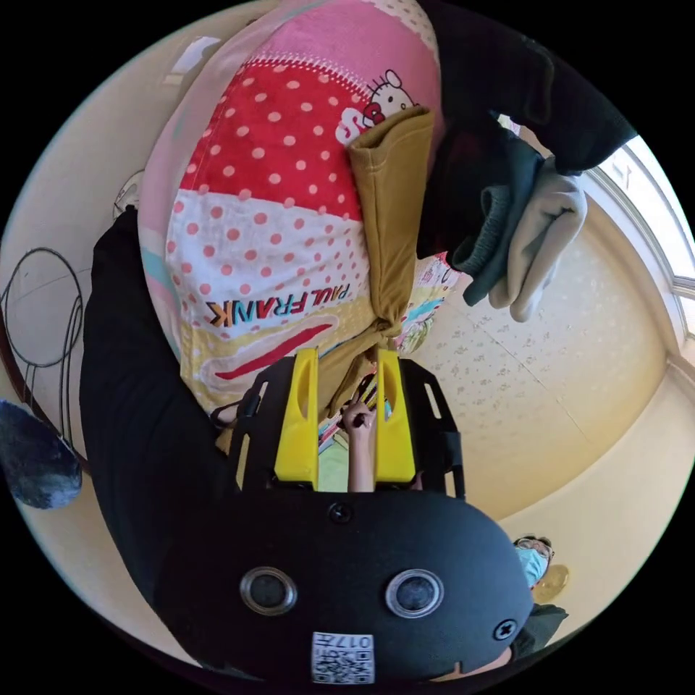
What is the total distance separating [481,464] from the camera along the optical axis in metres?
1.189

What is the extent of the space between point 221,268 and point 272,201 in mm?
61

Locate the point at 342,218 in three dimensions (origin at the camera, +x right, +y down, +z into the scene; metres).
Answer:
(-0.008, -0.128, 0.168)

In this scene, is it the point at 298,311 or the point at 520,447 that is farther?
the point at 520,447

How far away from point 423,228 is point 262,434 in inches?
15.58

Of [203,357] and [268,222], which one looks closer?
[268,222]

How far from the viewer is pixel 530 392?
1109mm

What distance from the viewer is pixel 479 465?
1193mm

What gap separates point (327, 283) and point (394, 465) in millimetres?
199

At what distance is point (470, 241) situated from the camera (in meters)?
0.249

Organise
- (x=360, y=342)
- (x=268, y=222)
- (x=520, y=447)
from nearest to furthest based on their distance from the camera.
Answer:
(x=268, y=222)
(x=360, y=342)
(x=520, y=447)

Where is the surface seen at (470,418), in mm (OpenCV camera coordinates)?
(1005, 537, 1502)

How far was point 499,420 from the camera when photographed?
1229mm

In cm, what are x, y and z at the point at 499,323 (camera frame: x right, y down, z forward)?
(101.8, -21.3, 117.7)

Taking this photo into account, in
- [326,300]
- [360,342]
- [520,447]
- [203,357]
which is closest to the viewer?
[203,357]

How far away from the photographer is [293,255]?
0.157 m

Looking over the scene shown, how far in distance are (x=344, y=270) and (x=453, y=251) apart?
0.683ft

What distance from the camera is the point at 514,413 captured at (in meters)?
1.158

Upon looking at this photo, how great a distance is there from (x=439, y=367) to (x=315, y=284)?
1547mm

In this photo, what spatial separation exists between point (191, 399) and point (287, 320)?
0.165 metres

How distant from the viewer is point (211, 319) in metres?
0.144

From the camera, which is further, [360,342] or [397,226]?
[360,342]

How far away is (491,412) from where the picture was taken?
1300 millimetres
